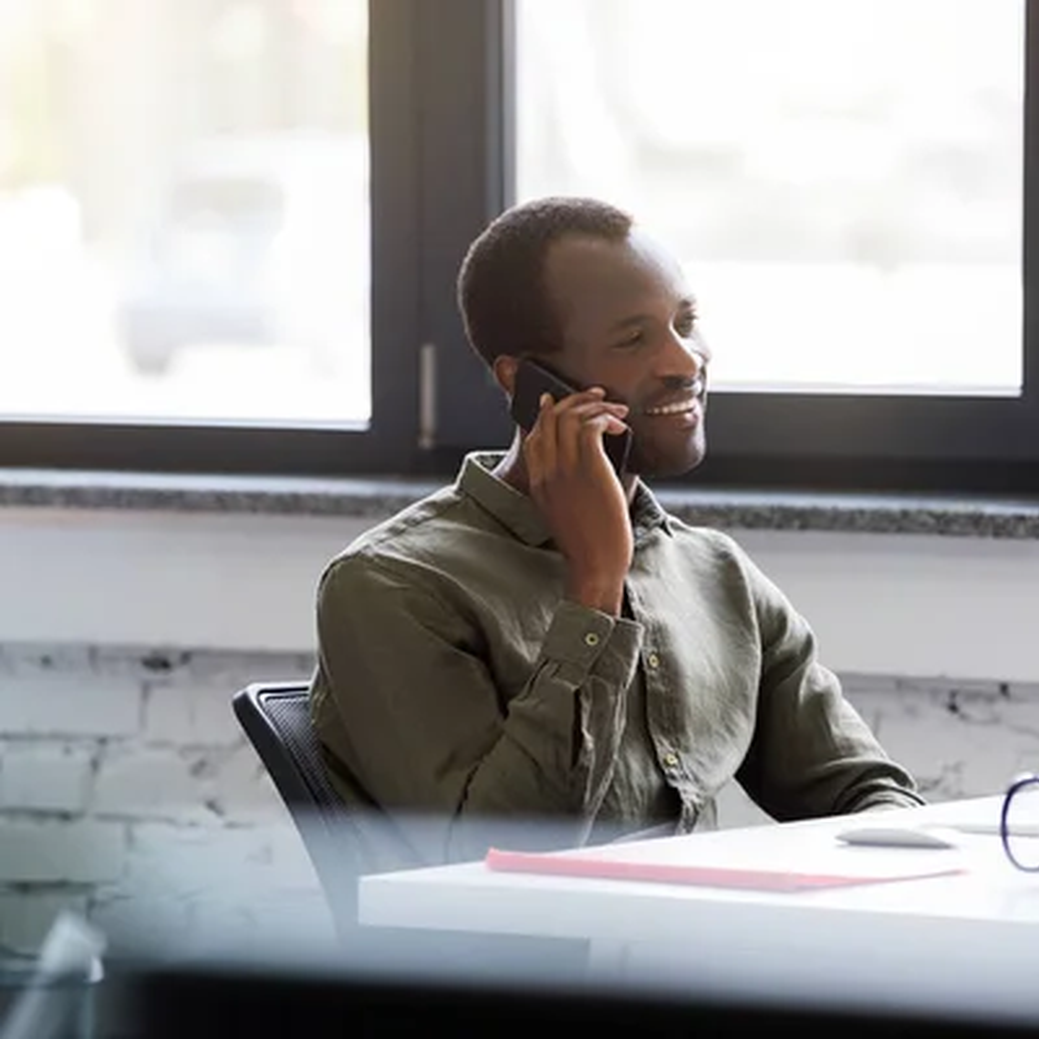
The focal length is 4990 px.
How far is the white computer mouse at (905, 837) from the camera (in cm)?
406.2
